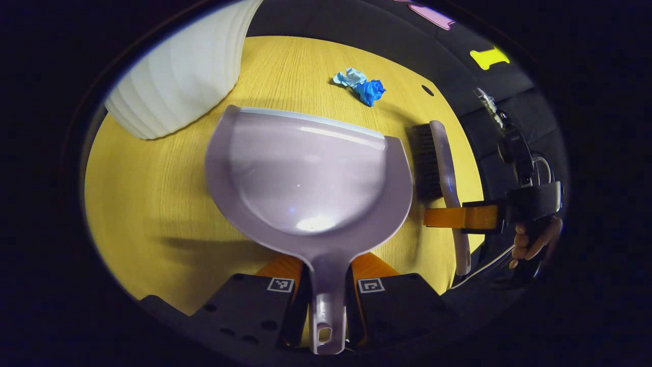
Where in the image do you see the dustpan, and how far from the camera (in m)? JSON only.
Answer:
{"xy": [305, 173], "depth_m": 0.158}

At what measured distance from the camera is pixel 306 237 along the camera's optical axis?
138mm

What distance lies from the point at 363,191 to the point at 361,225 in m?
0.040

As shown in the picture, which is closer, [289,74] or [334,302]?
[334,302]

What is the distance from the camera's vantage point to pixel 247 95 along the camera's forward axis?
0.541 feet

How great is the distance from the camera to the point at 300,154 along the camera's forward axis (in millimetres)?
160

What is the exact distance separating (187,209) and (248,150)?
0.094 m

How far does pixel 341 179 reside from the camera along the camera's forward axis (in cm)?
16.5

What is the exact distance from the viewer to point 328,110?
0.197 meters

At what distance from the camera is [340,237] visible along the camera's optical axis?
0.139 meters

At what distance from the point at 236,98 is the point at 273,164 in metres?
0.125

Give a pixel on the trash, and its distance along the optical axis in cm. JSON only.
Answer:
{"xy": [361, 88], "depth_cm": 19.8}

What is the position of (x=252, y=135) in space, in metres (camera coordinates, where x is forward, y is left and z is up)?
(0.149, 0.075, 0.060)

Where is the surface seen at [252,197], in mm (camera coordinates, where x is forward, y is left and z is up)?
(140, 67, -11)

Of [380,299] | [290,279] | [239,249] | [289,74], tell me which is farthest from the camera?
[289,74]

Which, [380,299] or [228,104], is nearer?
[380,299]

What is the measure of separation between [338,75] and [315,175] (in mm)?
194

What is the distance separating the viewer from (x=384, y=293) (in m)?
0.062

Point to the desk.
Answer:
(152,203)

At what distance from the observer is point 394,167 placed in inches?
6.76
